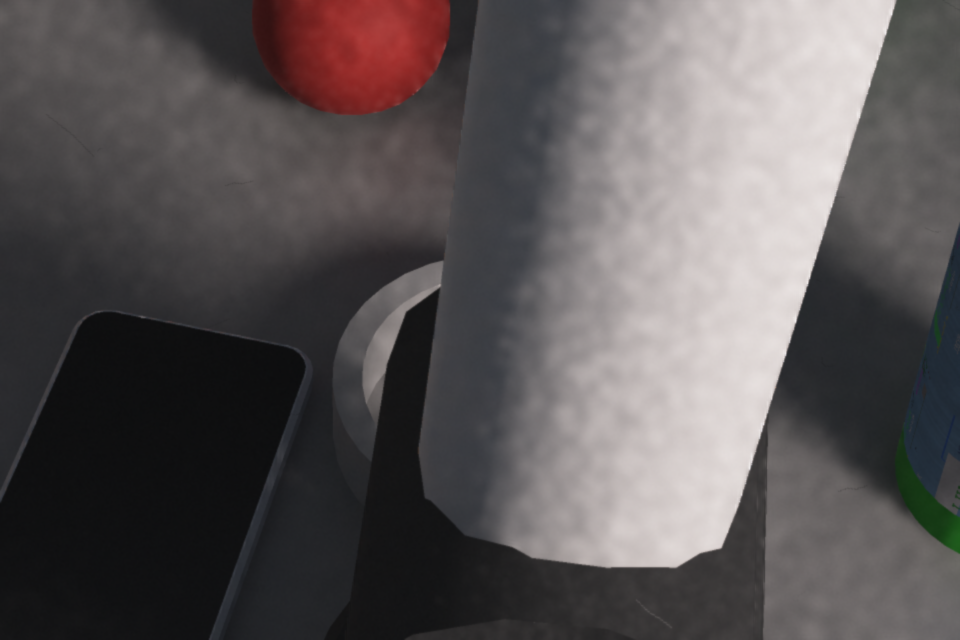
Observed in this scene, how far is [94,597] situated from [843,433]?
0.718 ft

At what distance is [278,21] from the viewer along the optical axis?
737 millimetres

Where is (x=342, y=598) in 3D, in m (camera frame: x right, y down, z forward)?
(-0.037, 0.075, 0.652)

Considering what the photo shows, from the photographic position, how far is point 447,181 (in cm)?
75.4

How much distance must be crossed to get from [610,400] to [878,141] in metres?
0.35

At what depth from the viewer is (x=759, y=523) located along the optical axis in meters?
0.53

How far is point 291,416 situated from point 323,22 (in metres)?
0.13

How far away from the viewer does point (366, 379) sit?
2.253 ft

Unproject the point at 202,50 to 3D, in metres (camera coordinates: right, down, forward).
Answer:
(-0.091, -0.088, 0.789)

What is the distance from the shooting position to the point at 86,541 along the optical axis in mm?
651

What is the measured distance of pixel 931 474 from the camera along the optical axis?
659mm

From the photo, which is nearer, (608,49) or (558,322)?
(608,49)

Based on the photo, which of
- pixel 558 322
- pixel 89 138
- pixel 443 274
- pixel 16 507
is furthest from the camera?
pixel 89 138

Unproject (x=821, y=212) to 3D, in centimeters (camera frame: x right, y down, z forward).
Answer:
(6.0, -1.9, 42.4)

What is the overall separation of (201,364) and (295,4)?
0.12 meters

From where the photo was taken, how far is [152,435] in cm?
67.5

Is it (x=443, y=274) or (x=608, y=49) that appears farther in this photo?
(x=443, y=274)

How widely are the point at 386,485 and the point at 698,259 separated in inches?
5.22

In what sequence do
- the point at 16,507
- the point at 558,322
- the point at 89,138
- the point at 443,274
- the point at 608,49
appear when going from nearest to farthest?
1. the point at 608,49
2. the point at 558,322
3. the point at 443,274
4. the point at 16,507
5. the point at 89,138

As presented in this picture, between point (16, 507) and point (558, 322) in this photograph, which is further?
point (16, 507)

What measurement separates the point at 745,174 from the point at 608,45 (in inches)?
1.41

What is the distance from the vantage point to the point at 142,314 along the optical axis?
0.71 meters

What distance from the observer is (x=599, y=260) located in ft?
1.36
